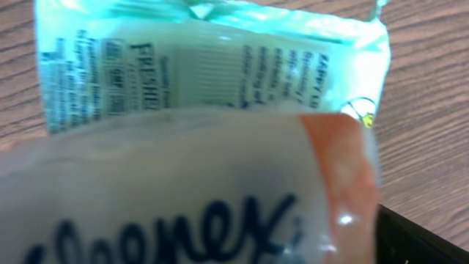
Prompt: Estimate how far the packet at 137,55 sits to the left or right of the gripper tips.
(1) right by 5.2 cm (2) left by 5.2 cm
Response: (2)

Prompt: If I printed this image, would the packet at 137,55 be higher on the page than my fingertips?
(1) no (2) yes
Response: (2)

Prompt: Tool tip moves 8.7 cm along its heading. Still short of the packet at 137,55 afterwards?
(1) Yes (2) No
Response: (2)

